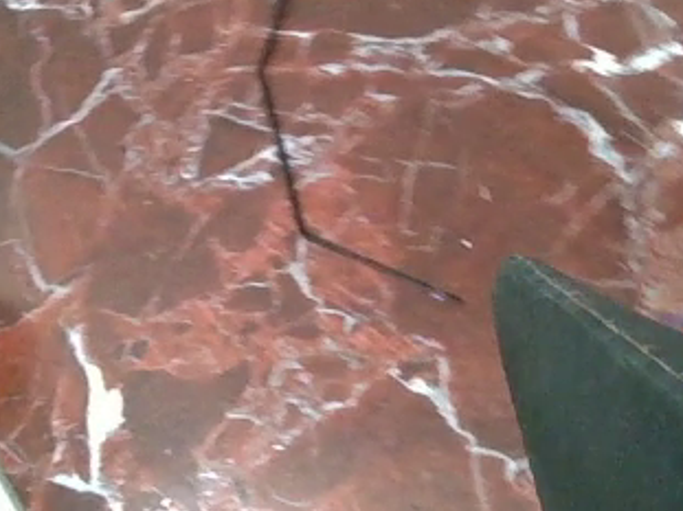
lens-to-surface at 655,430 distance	99 millimetres
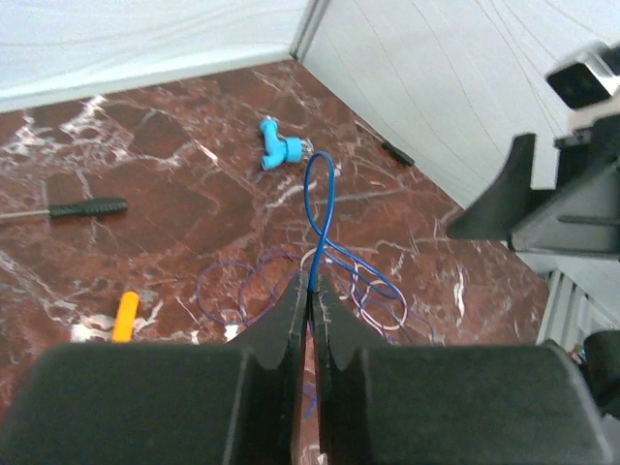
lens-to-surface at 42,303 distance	341 millimetres
